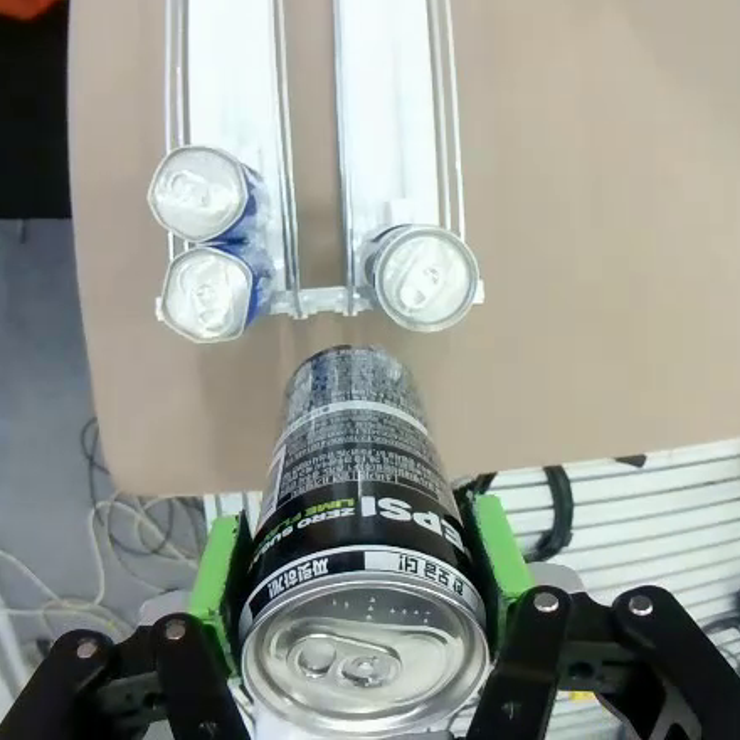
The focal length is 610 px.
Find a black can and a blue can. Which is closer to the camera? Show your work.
Black can: pixel (360, 618), depth ~ 10.5 cm
Blue can: pixel (204, 194), depth ~ 30.1 cm
Depths: 10.5 < 30.1
Answer: black can
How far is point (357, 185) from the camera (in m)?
0.431
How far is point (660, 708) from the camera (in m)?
0.082
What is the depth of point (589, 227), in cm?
44.8
